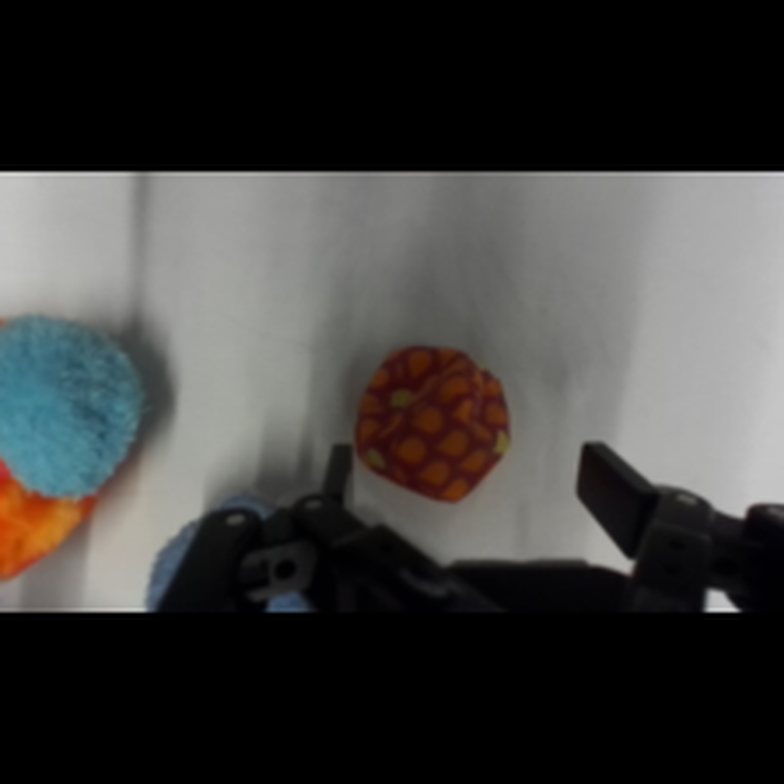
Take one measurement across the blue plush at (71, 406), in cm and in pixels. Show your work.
Actual span ~ 6.6 cm
Edges: (71, 323), (71, 495)
Apparent span = 495 - 323 = 172 px
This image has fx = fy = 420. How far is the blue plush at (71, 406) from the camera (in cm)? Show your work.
Distance from the camera = focal length * actual span / apparent span = 420 * 6.6 / 172 = 16.1 cm
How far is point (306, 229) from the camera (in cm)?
20.6
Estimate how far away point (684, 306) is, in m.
0.217
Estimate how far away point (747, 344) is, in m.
0.220
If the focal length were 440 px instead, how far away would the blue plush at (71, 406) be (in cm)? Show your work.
Distance from the camera = focal length * actual span / apparent span = 440 * 6.6 / 172 = 16.9 cm
